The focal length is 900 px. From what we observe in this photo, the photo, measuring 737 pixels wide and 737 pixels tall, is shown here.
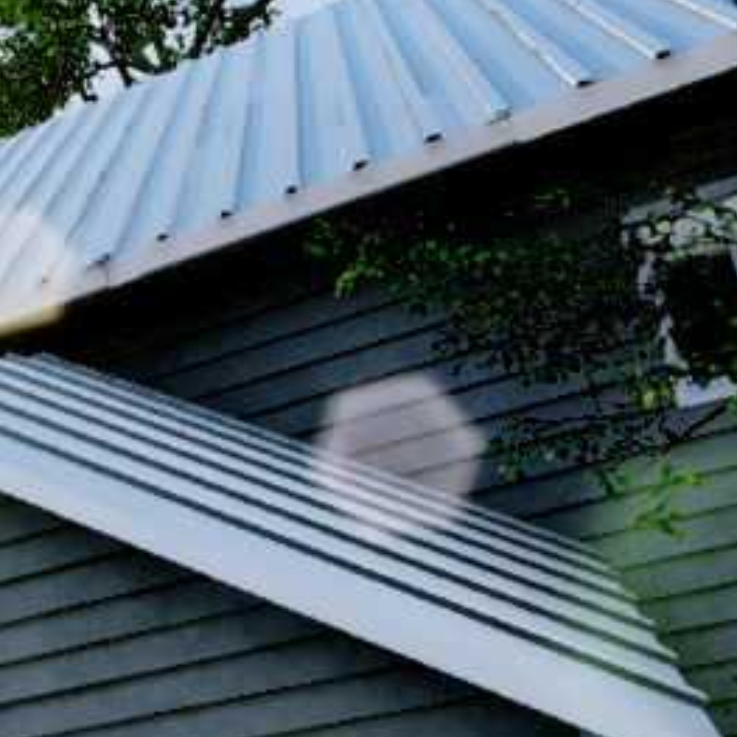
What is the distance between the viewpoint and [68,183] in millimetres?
8758

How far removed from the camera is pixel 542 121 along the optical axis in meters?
6.14

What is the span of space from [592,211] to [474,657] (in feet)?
13.1

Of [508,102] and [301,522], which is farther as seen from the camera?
[508,102]

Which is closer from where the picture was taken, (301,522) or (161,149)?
(301,522)

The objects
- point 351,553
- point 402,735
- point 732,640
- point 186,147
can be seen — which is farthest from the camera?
point 186,147

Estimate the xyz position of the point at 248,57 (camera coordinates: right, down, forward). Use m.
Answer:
(-1.48, -3.72, 10.54)

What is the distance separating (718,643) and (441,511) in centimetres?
227

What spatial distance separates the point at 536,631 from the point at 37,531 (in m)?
2.26

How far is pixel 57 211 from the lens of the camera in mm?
8016

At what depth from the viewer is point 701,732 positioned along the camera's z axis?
370 cm

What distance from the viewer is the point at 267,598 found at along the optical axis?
12.1ft

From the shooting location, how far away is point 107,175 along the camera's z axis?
8478 millimetres

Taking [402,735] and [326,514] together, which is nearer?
[402,735]

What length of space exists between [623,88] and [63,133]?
24.0ft

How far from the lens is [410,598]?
13.2 ft

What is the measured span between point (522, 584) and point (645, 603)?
2.22 meters

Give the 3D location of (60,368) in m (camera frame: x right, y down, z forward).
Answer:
(-2.36, 0.00, 6.52)

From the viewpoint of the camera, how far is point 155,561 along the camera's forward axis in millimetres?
4018

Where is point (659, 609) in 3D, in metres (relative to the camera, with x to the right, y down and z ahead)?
(1.92, 1.65, 6.82)

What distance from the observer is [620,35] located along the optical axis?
21.8 feet

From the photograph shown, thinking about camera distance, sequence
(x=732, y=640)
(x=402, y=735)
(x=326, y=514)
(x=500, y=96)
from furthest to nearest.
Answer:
(x=732, y=640) > (x=500, y=96) > (x=326, y=514) > (x=402, y=735)

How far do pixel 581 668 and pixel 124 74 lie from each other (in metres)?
19.0
